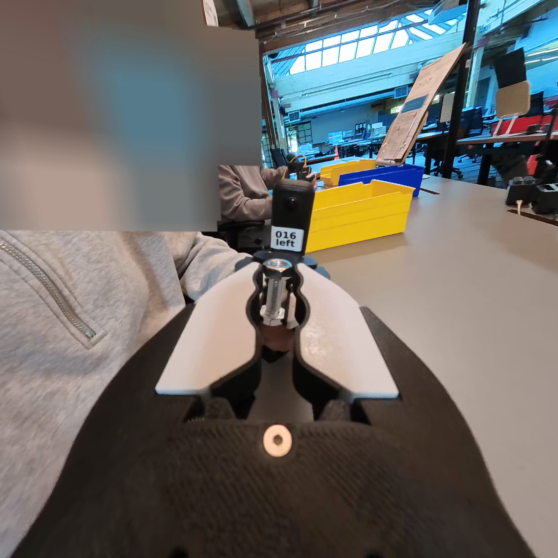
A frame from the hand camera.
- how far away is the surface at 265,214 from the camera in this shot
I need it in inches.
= 42.5
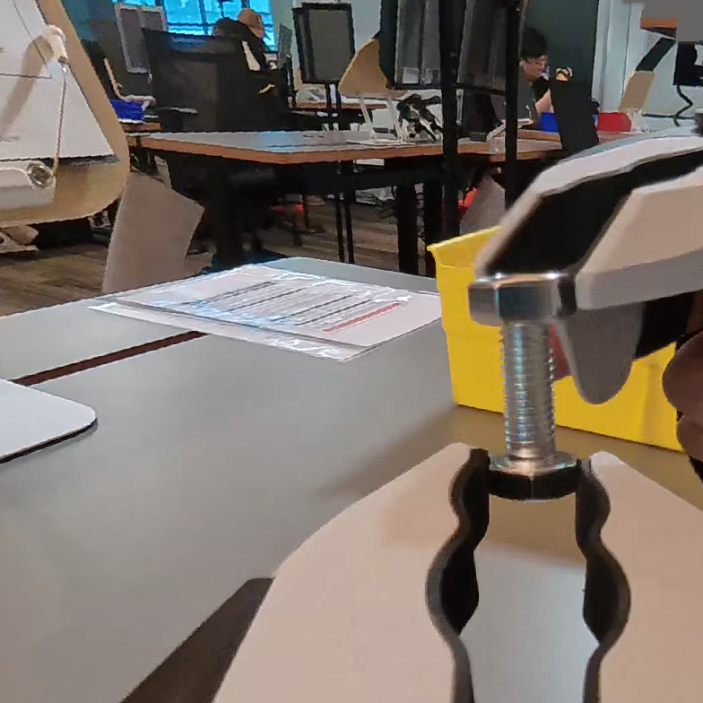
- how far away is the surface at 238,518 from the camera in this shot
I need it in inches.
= 14.6
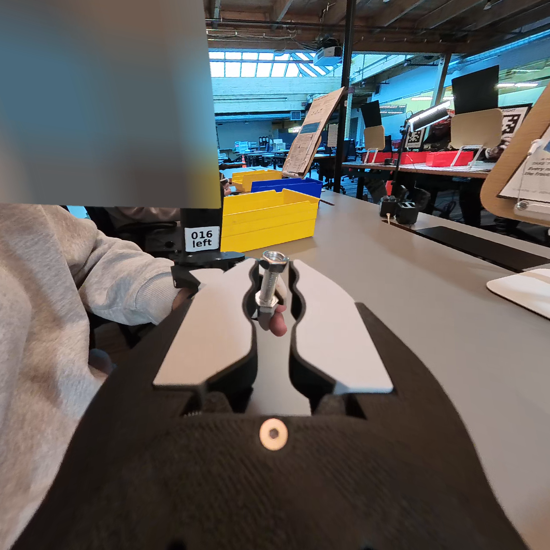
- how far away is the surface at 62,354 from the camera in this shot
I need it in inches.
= 9.4
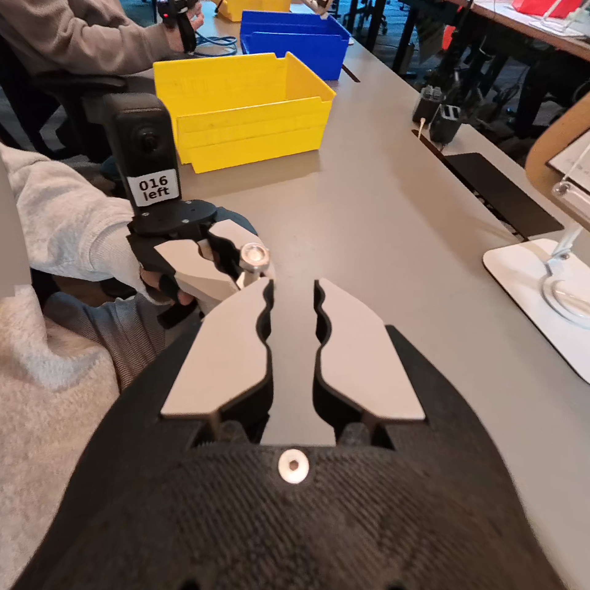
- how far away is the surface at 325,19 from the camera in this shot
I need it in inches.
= 31.2
